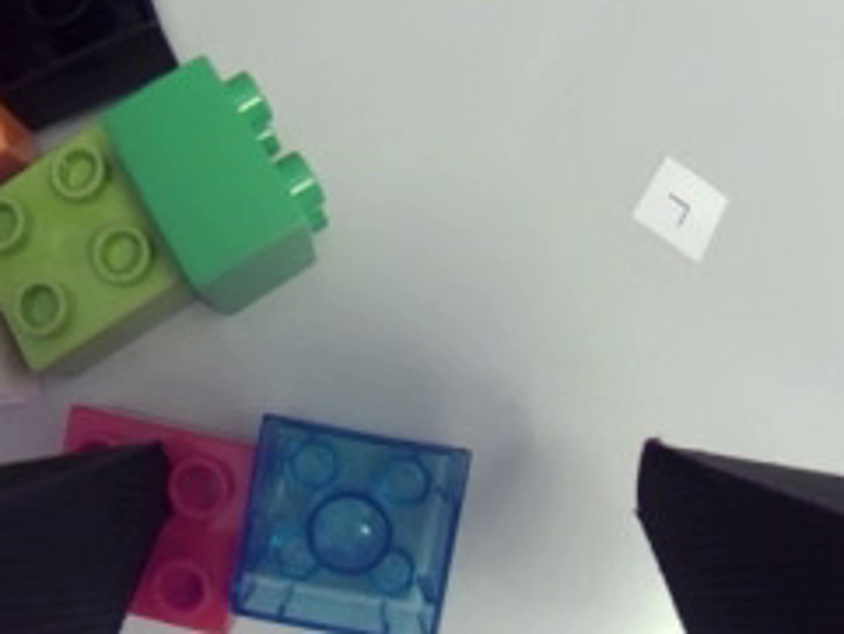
In image terms, which way, left or right, should the gripper shift to go from the green brick at (75, 264) over to the translucent blue brick at (355, 492)?
right

Does nudging the green brick at (75, 264) on its right side, as the camera sees it, move it farther or closer, relative to the translucent blue brick at (355, 492)?
farther

